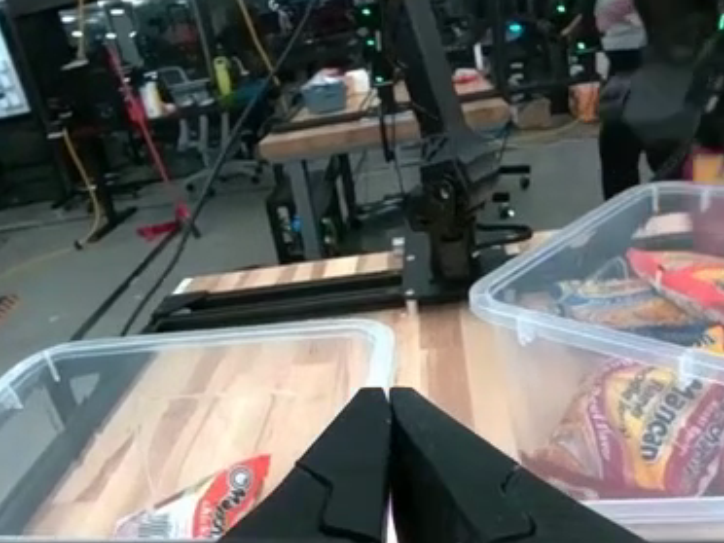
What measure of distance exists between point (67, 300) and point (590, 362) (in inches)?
140.19

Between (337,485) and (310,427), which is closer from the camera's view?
(337,485)

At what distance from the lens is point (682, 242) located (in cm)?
50.4

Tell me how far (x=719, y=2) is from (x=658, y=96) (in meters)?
0.07

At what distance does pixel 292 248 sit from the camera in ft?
9.91

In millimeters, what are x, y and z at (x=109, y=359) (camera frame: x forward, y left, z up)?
(424, 176, -61)

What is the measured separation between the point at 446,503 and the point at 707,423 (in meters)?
0.31

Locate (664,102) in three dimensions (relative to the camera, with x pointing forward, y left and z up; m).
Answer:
(0.521, -0.240, 0.134)

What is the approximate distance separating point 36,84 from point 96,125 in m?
0.51

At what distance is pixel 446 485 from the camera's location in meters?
0.07

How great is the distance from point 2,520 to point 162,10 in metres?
4.67

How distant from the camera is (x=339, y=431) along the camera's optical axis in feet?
0.28

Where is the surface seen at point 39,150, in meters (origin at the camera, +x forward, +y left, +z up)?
(5.016, 2.628, 0.981)

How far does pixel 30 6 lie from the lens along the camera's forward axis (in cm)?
432.4

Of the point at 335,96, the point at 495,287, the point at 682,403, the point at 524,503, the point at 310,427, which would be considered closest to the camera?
the point at 524,503

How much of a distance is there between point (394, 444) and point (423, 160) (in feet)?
2.05

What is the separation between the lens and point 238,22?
4.48 meters

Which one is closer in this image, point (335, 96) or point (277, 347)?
point (277, 347)

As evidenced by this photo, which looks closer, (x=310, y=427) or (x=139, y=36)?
(x=310, y=427)

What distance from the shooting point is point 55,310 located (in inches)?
130.21

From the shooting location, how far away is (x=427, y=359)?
0.64 metres

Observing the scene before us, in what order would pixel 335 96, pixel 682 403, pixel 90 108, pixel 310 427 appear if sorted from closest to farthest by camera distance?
pixel 682 403 → pixel 310 427 → pixel 335 96 → pixel 90 108

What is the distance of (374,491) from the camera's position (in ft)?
0.22
